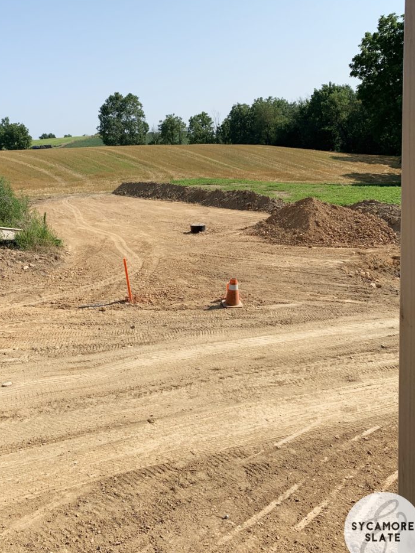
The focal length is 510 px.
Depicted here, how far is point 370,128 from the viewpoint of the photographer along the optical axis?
45.1 metres

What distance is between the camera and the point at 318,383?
627cm

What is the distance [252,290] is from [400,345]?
8618 mm

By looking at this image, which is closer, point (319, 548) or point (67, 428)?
point (319, 548)

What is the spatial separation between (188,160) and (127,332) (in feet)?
165

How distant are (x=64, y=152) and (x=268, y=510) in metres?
60.3

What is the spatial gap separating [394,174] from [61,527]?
161 ft

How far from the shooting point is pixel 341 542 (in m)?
3.64

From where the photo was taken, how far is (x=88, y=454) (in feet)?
15.6

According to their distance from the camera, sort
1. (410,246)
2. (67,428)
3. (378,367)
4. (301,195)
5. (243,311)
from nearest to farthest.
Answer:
(410,246)
(67,428)
(378,367)
(243,311)
(301,195)

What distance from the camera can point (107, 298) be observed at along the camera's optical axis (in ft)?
34.5

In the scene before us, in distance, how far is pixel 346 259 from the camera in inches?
531

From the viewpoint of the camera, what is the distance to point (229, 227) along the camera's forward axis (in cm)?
1917

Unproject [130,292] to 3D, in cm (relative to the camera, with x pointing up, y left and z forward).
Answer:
(-34, 160, 1058)

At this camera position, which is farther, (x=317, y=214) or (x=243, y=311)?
(x=317, y=214)

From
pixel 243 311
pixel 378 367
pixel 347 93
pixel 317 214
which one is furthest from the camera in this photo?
pixel 347 93

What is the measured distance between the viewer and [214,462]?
4.61 metres

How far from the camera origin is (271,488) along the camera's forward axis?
4.23 metres

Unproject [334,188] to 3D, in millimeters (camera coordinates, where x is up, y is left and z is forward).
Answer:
(4926, -7143, 28545)

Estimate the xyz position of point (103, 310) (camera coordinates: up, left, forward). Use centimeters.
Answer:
(-65, 198, 967)

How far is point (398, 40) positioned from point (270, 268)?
123 ft

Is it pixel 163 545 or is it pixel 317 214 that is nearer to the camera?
pixel 163 545

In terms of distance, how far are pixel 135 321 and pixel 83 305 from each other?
1691 mm
